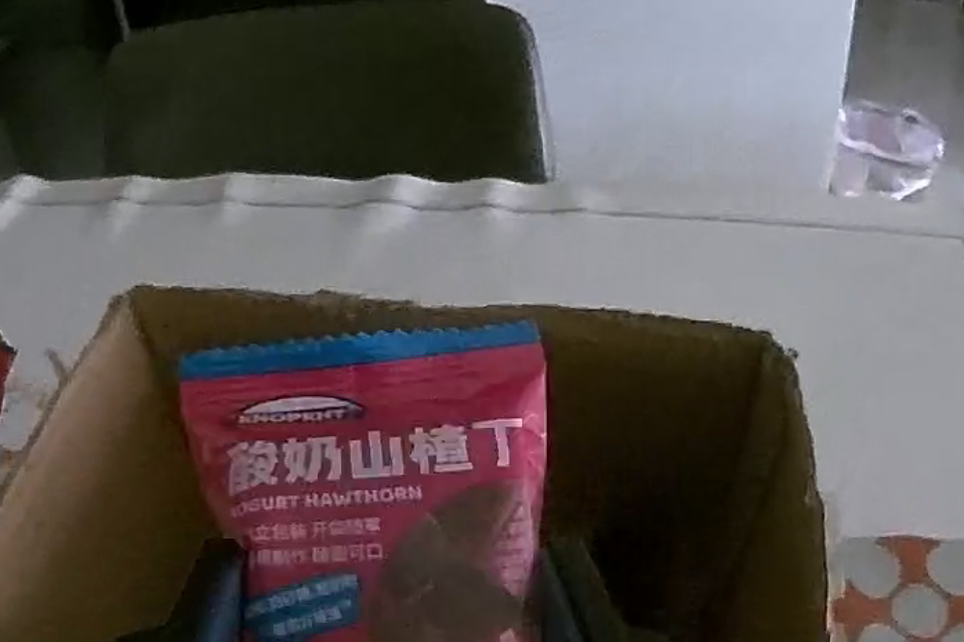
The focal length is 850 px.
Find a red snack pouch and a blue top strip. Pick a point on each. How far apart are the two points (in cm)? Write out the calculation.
Red snack pouch: pixel (374, 474), depth ~ 11.9 cm
Blue top strip: pixel (405, 343), depth ~ 12.9 cm
Difference across the image ~ 1.9 cm
Depth difference = 12.9 - 11.9 = 1.0 cm
Total distance = sqrt(difference across the image**2 + depth difference**2) = sqrt(1.9**2 + 1.0**2) = 2.1 cm
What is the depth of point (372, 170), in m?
0.658
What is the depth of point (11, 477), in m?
0.241
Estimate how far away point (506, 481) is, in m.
0.120
